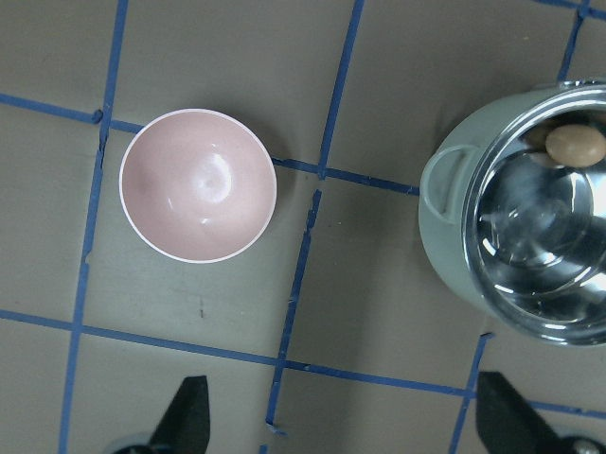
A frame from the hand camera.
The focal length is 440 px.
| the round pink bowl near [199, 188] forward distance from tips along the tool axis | 33.7 centimetres |
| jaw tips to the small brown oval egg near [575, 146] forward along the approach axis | 26.7 centimetres |
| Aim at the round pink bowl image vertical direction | up |
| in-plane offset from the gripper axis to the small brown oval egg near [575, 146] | right by 24.4 centimetres; up by 10.8 centimetres |
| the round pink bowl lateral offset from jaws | left by 13.1 centimetres |
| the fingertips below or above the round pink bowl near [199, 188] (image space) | below |
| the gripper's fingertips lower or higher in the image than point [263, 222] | lower |
